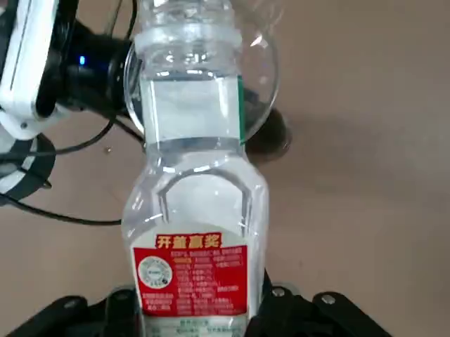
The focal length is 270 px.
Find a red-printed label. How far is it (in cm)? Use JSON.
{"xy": [190, 276], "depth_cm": 9.5}
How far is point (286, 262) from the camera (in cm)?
52.8
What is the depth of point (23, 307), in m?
0.73
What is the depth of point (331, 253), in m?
0.50
